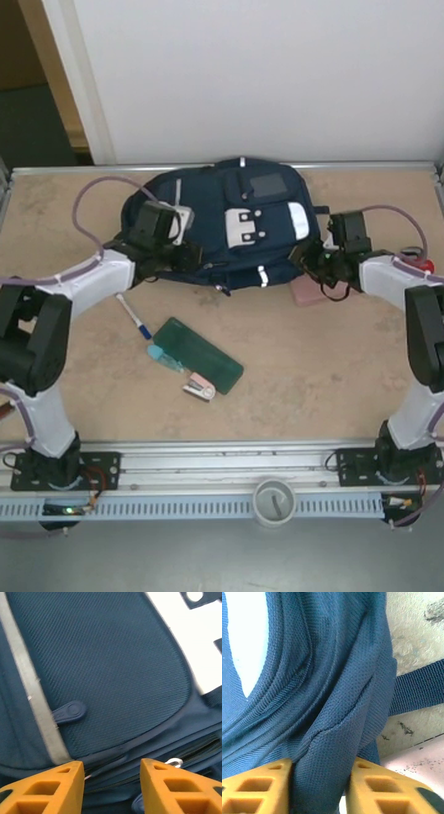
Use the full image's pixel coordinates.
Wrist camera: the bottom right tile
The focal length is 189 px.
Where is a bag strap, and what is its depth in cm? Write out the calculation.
Location: (434, 683)
Opposite edges: (426, 665), (437, 704)
Apparent size = √((437 - 426)² + (704 - 665)²) = 41 px
True size ≈ 2.3 cm
Distance = focal length · true size / apparent size = 189 · 2.3 / 41 = 10.6 cm
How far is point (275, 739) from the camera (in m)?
0.093
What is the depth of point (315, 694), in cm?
8.0
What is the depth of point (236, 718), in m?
0.098
